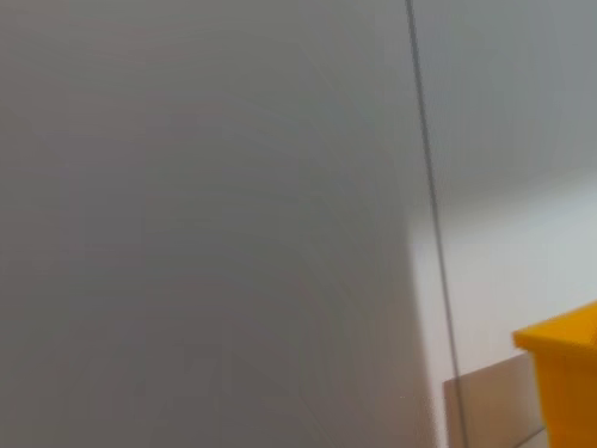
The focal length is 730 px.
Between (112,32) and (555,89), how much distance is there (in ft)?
1.035

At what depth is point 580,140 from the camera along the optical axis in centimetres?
49.2

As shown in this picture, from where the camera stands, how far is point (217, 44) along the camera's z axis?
280mm

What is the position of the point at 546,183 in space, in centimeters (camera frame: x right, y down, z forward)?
(15.5, -2.5, 46.0)

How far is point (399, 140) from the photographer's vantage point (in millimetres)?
360

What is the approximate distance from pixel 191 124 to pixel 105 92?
0.119 ft

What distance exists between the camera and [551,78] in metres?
0.463

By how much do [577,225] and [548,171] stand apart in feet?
0.166

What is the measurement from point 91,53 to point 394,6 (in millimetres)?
168

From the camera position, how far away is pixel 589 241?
1.642 feet

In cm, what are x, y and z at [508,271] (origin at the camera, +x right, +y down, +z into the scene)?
(12.3, 2.8, 43.0)

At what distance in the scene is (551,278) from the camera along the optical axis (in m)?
0.465

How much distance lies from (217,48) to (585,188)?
0.314m

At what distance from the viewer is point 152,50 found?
0.260 metres

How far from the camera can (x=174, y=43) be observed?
10.49 inches

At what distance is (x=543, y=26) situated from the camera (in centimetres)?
45.6

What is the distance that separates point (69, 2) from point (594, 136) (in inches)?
15.09

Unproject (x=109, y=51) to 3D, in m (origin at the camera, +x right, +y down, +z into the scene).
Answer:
(-0.064, -0.059, 0.248)
